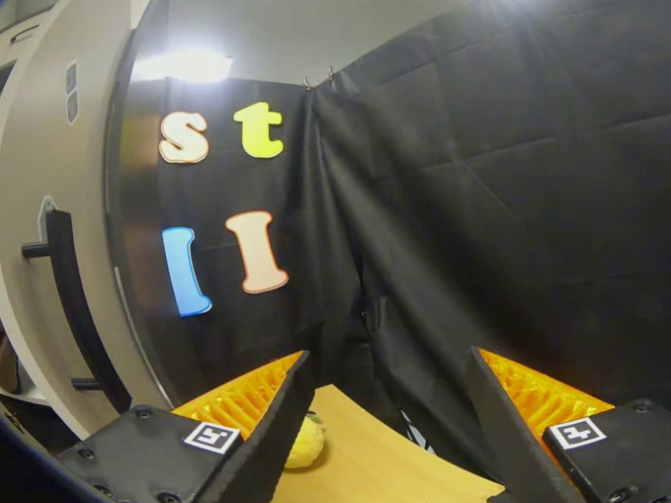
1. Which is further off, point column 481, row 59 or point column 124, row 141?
Point column 481, row 59 is deeper.
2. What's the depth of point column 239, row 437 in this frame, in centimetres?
Somewhere near 7.7 centimeters.
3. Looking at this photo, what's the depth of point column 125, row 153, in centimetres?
31.4 centimeters.
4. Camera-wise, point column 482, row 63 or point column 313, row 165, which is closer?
Should be point column 482, row 63.
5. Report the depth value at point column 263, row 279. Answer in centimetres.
Depth: 105.3 centimeters.
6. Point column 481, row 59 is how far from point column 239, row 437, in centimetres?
Best guess: 90.0 centimeters.
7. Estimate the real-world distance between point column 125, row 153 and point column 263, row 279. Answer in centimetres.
roughly 77.6 centimeters
